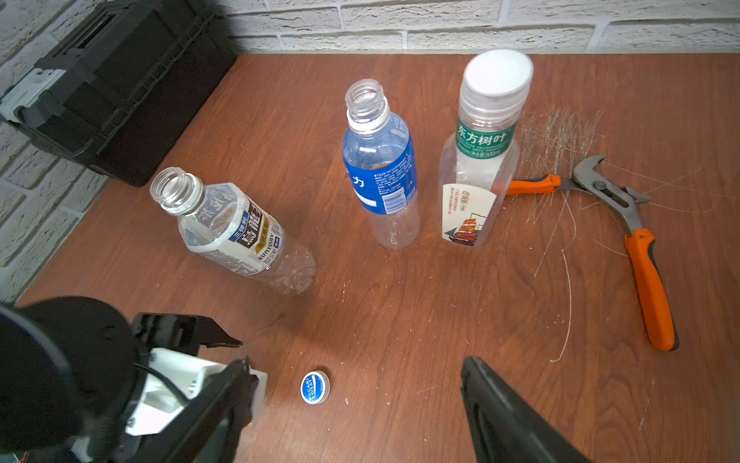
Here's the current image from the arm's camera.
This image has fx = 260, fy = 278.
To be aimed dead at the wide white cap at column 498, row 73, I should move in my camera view up.
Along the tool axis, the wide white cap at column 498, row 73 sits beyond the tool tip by 121 mm.
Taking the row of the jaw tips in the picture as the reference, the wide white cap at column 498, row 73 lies above it.
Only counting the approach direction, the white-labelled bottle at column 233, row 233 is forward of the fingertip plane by 125 mm.
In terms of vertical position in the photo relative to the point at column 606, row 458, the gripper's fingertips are further up.
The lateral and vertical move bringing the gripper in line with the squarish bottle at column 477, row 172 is 94 mm to the right and 33 mm up.
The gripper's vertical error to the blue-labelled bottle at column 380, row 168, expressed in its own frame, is 36 mm up.
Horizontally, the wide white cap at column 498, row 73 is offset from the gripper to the right.
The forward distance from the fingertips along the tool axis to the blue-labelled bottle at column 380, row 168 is 137 mm.
